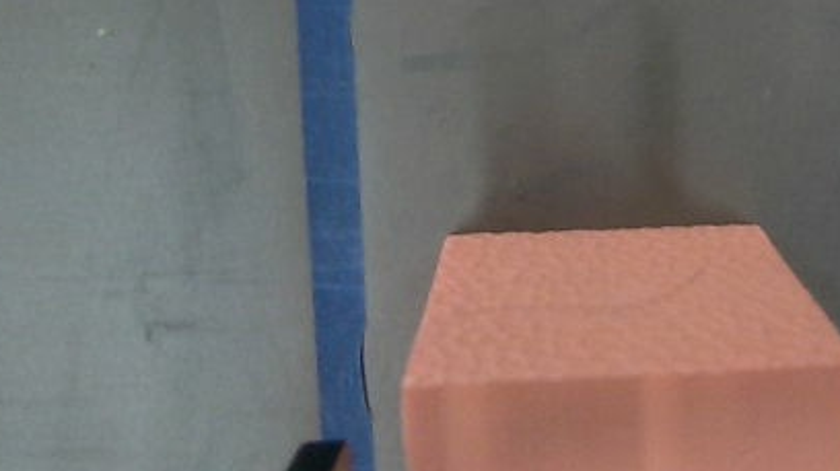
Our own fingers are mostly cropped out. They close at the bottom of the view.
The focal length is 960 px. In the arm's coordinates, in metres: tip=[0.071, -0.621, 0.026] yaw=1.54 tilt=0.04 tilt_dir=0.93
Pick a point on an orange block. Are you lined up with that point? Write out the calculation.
Orange block: at (633, 400)
Going straight down, the gripper lands at: (637, 458)
Gap right in the picture ≈ -0.004 m
Gap up in the picture ≈ 0.026 m
Picture right, in the arm's axes = (cos(yaw), sin(yaw)) = (cos(1.54), sin(1.54)) = (0.031, 1.000)
Picture up, in the arm's axes = (-sin(yaw), cos(yaw)) = (-1.000, 0.031)
Move = gap right × picture right + gap up × picture up = -0.004 × (0.031, 1.000) + 0.026 × (-1.000, 0.031) = (-0.026, -0.003) m
Goal = tip + move = (0.071, -0.621) + (-0.026, -0.003) = (0.045, -0.624) m
Length of the move = √((-0.026)² + (-0.003)²) = 0.026 m
Lined up (within 0.02 m)? 0.026 ≥ 0.02, so no
